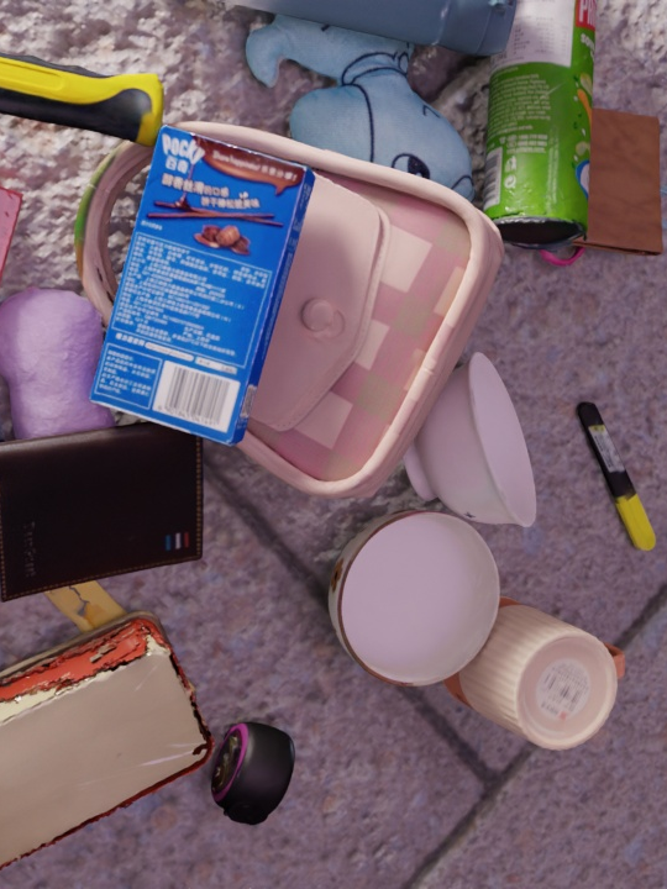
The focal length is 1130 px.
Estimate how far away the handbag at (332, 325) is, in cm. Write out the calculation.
Opposite edges: (87, 191), (452, 372)
True size ~ 24.0 cm
Apparent size = sqrt((452 - 87)**2 + (372 - 191)**2) = 407 px
Distance from the camera = focal length * true size / apparent size = 1130 * 24.0 / 407 = 66.6 cm
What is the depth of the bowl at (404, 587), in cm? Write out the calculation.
Opposite edges: (414, 510), (414, 686)
True size ~ 11.5 cm
Apparent size = 686 - 510 = 176 px
Distance from the camera = focal length * true size / apparent size = 1130 * 11.5 / 176 = 73.8 cm
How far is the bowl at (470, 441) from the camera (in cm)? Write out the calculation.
Opposite edges: (479, 352), (479, 523)
True size ~ 11.2 cm
Apparent size = 523 - 352 = 171 px
Distance from the camera = focal length * true size / apparent size = 1130 * 11.2 / 171 = 74.0 cm
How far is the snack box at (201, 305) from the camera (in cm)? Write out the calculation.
Opposite edges: (238, 146), (161, 425)
True size ~ 15.9 cm
Apparent size = sqrt((238 - 161)**2 + (425 - 146)**2) = 289 px
Distance from the camera = focal length * true size / apparent size = 1130 * 15.9 / 289 = 62.2 cm
